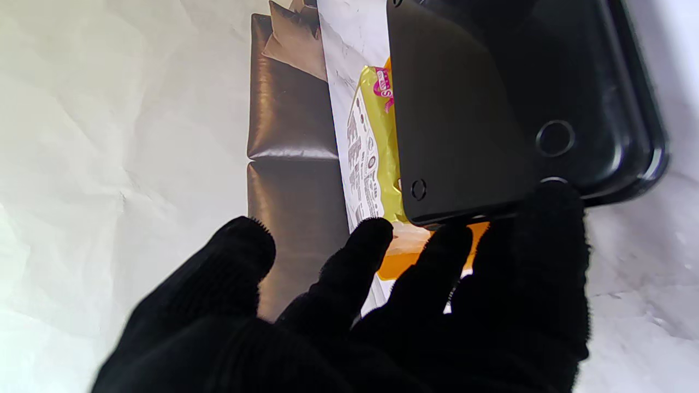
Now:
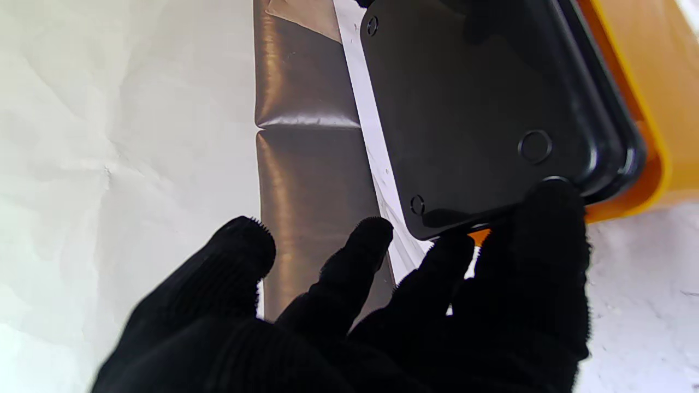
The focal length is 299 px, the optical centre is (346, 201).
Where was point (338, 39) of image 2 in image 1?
[325, 78]
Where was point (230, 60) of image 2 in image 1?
[228, 99]
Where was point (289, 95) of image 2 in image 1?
[278, 130]
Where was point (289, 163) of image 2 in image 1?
[274, 190]
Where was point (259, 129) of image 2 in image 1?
[250, 160]
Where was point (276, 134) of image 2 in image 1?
[264, 165]
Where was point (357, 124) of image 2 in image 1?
[336, 156]
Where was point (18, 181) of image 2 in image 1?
[49, 203]
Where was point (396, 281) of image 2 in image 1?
hidden
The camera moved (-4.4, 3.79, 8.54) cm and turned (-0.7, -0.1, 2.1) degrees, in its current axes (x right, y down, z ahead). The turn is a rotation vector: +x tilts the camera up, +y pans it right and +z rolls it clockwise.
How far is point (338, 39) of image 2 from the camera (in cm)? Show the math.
Match in image 1: (325, 78)
Lens distortion: small
With the camera's turn undone = (325, 78) rotated by (0.7, 0.1, -2.1) degrees = (321, 75)
Parallax in y = 75 - 39 = 36 px
Pixels from centre = 75 - 201 = -126 px
Depth = (focal length * move down - pixels from centre * move ahead) / parallax = (299 * 3.79 - (-126) * 8.54) / 36 = (1133.21 - (-1076.04)) / 36 = 2209.25 / 36 = 61.4 cm
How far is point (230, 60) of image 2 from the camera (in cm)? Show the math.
Match in image 1: (228, 99)
Lens distortion: small
With the camera's turn undone = (228, 99) rotated by (0.7, 0.1, -2.1) degrees = (224, 99)
Parallax in y = 99 - 60 = 39 px
Pixels from centre = 99 - 201 = -102 px
Depth = (focal length * move down - pixels from centre * move ahead) / parallax = (299 * 3.79 - (-102) * 8.54) / 39 = (1133.21 - (-871.08)) / 39 = 2004.29 / 39 = 51.4 cm
